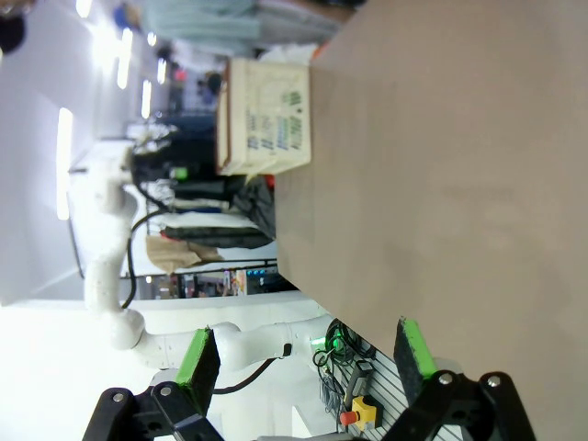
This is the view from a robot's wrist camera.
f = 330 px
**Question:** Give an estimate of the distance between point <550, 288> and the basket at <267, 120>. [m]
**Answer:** 0.687 meters

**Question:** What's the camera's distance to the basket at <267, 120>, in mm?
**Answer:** 773 millimeters

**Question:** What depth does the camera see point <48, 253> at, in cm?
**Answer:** 225.3 centimeters

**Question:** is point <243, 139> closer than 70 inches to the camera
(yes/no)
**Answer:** yes

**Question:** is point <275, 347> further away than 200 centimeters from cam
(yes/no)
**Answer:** no

